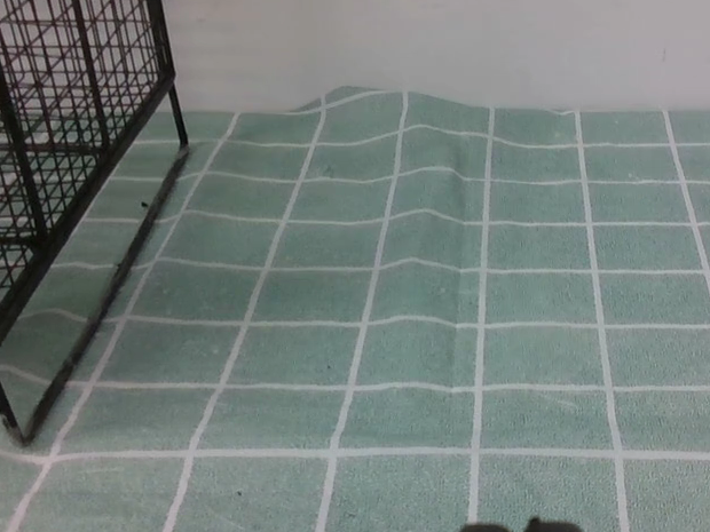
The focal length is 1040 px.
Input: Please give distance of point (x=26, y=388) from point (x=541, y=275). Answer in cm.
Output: 20.6 cm
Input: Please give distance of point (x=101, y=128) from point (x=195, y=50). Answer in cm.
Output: 12.8 cm
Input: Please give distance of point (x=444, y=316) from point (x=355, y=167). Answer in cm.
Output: 13.7 cm
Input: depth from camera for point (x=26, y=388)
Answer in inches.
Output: 15.8 in
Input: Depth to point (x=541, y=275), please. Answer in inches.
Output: 17.1 in
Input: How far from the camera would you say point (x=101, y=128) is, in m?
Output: 0.472 m
